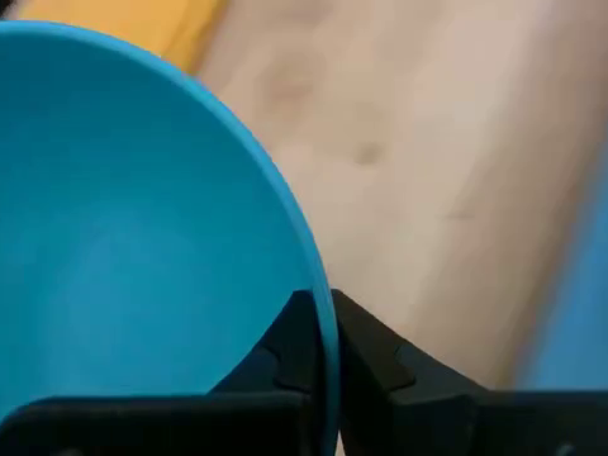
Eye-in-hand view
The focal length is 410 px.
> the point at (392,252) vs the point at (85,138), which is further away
point at (392,252)
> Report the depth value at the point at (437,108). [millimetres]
214
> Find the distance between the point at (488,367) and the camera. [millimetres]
180
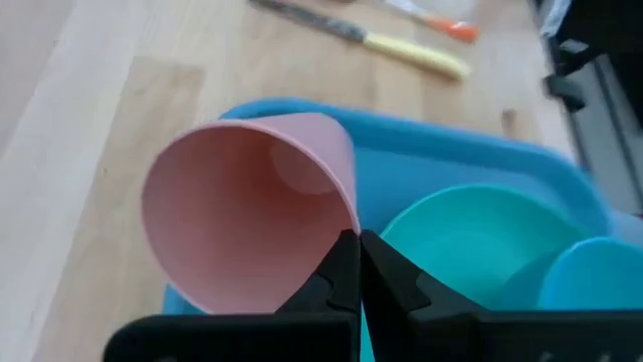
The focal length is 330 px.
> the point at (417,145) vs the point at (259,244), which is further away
point at (417,145)
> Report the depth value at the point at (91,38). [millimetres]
222
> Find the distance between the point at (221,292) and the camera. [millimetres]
121
